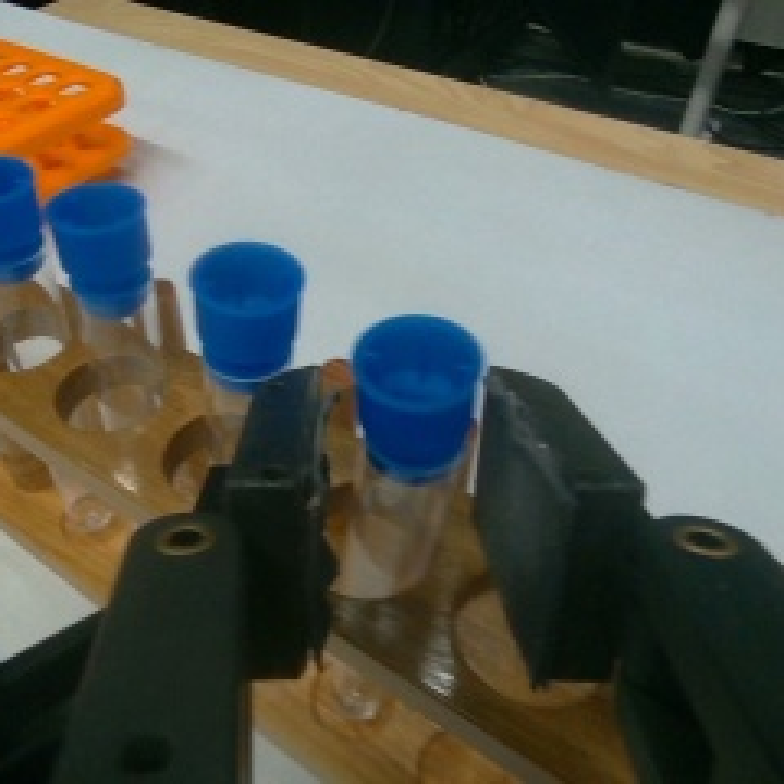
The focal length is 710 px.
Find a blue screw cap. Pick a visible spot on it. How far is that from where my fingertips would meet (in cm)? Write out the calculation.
Where the fingertips would meet: pixel (388, 432), depth: about 11.2 cm
Blue screw cap: pixel (96, 213), depth: about 11.9 cm
Ahead = object depth - fingertip depth = 11.9 - 11.2 = 0.7 cm
Right of the fingertips: about -4.8 cm
Down from the fingertips: about -3.6 cm
Total distance = sqrt(ahead^2 + right^2 + down^2) = sqrt(0.7^2 + (-4.8)^2 + (-3.6)^2) = 6.0 cm
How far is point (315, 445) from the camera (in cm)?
8.0
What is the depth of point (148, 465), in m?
0.13
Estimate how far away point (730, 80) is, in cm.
181.1
